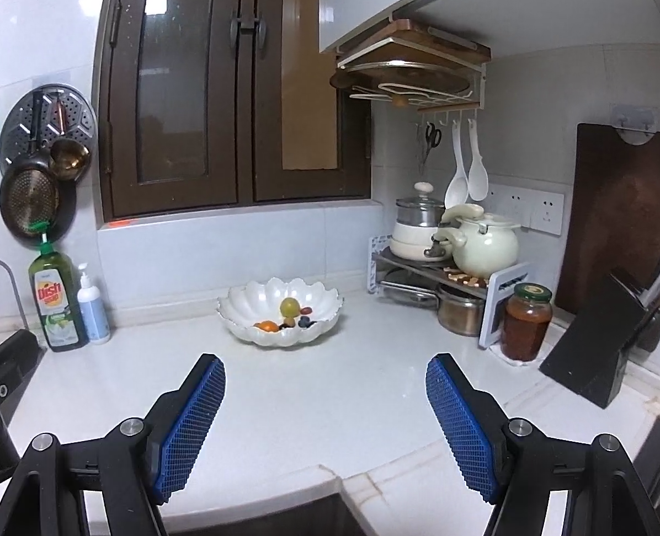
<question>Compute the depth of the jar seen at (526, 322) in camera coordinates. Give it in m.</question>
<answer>0.57 m.</answer>
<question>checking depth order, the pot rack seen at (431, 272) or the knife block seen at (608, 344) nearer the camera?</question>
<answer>The knife block.</answer>
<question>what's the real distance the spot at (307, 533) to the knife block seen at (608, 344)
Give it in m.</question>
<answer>0.56 m.</answer>
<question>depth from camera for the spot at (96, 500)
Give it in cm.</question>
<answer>28 cm.</answer>
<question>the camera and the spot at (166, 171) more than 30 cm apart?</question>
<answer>Yes.</answer>
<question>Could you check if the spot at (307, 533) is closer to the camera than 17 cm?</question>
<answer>No.</answer>
